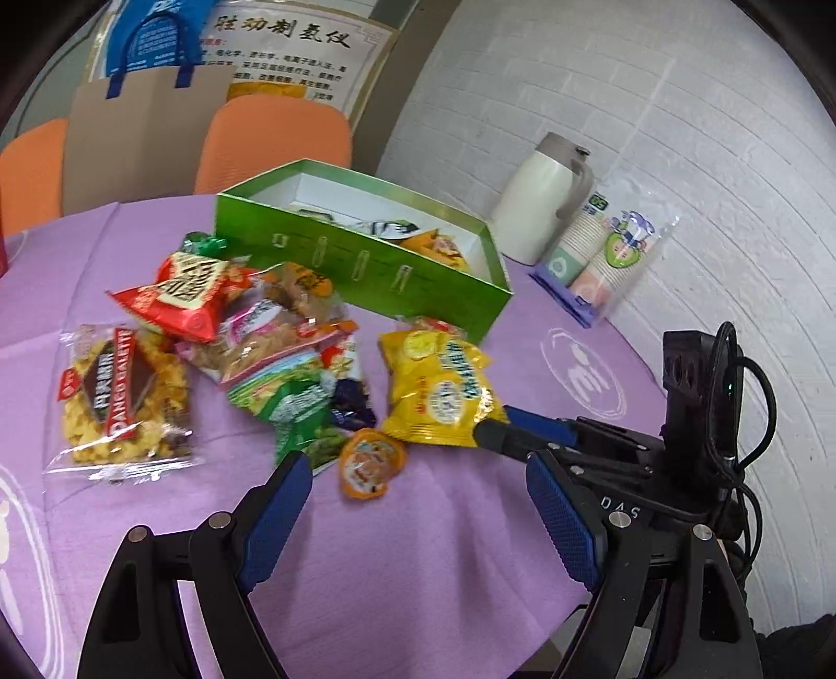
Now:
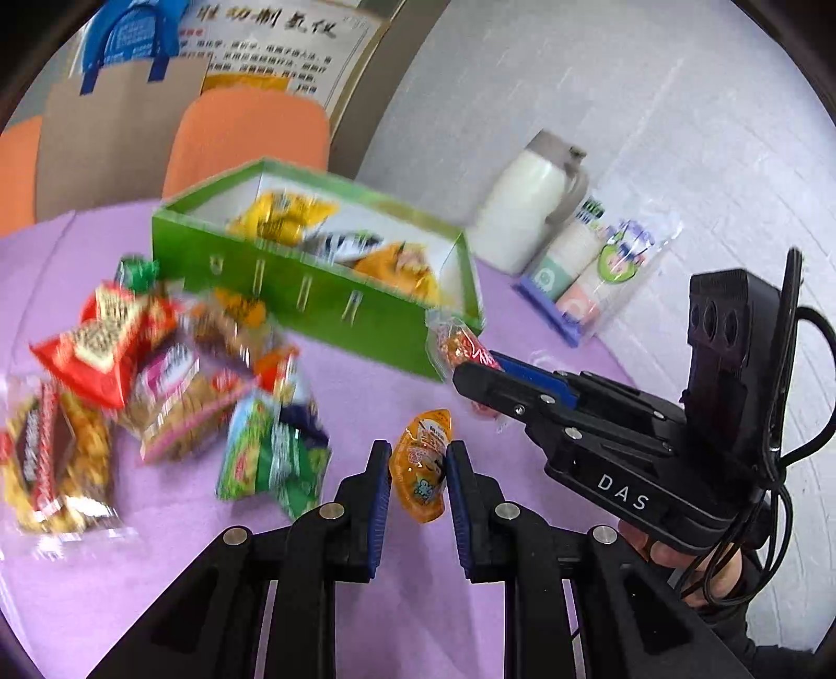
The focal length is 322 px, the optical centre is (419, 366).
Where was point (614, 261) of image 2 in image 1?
[620, 248]
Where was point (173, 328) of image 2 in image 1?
[248, 289]
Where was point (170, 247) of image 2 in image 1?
[231, 227]
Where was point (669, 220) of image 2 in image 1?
[667, 209]
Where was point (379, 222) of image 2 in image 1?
[413, 214]
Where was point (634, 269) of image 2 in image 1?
[638, 254]
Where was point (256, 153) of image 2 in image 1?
[283, 157]
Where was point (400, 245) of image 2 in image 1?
[434, 232]
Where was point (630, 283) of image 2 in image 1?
[635, 267]
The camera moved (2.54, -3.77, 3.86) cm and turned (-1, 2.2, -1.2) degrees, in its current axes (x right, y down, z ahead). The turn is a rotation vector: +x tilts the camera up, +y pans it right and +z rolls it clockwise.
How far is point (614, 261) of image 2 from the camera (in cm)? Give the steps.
In image 1: (620, 248)
Lens distortion: too large to triangulate
Depth: about 38.3 cm
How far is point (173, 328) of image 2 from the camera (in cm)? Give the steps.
In image 1: (248, 289)
Lens distortion: too large to triangulate
Depth: about 15.5 cm
